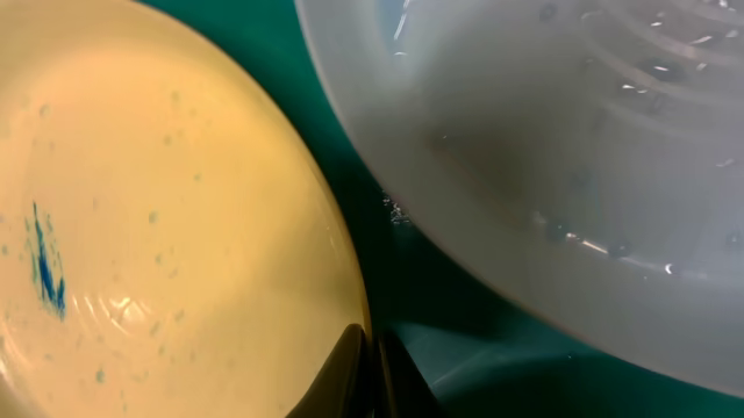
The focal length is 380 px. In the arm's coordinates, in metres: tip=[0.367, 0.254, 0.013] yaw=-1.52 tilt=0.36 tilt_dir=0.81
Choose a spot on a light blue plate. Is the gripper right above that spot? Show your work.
Light blue plate: at (558, 151)
Where the gripper would land: (379, 323)
Offset right in the picture ≈ 0.042 m
Offset up in the picture ≈ 0.049 m
Picture right, in the arm's axes = (cos(yaw), sin(yaw)) = (cos(-1.52), sin(-1.52)) = (0.051, -0.999)
Picture up, in the arm's axes = (-sin(yaw), cos(yaw)) = (0.999, 0.051)
Move = offset right · picture right + offset up · picture up = 0.042 · (0.051, -0.999) + 0.049 · (0.999, 0.051) = (0.051, -0.039) m
New position = tip + move = (0.367, 0.254) + (0.051, -0.039) = (0.418, 0.215) m
Length of the move = √(0.051² + (-0.039)²) = 0.064 m
Lined up (within 0.02 m)? 0.064 ≥ 0.02, so no
